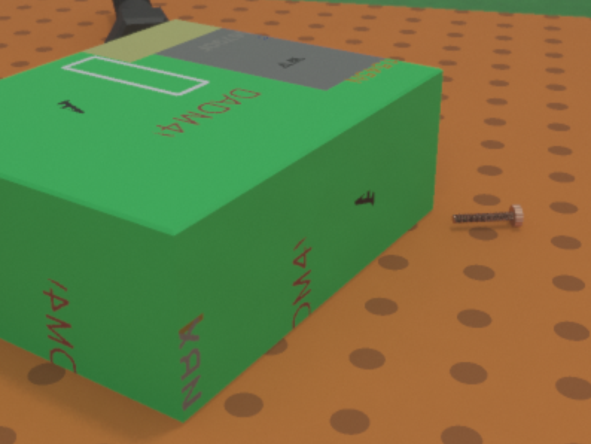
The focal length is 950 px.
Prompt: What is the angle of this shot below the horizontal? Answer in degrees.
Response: 27 degrees.

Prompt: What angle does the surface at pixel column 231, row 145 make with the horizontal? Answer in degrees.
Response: 0 degrees.

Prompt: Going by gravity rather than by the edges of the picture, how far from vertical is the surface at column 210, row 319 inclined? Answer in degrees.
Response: 0 degrees.

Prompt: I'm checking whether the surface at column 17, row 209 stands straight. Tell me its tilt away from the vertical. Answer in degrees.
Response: 0 degrees.

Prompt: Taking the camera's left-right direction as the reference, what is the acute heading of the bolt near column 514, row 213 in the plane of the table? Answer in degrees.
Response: 6 degrees.

